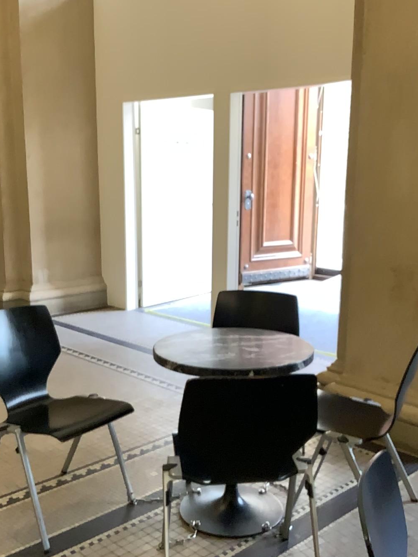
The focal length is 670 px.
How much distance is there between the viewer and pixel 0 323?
109 inches

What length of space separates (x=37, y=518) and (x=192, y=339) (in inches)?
36.6

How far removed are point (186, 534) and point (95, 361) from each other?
2.30m

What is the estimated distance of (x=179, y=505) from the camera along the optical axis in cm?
272

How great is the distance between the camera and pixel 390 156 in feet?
11.2

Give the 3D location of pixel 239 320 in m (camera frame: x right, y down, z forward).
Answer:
(0.15, 0.20, 3.22)

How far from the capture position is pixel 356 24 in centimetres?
351

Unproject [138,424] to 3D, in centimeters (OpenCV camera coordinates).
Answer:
(-39, 82, 375)

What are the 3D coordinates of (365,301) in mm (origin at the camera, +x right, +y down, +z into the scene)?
(847, 125, 3634)

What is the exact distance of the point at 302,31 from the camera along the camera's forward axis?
4.88 m

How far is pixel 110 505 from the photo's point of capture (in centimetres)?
284

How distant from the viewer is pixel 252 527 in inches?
104

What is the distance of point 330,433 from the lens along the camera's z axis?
2704mm

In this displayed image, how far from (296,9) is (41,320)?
3154mm

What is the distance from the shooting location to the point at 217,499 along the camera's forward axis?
8.95 feet
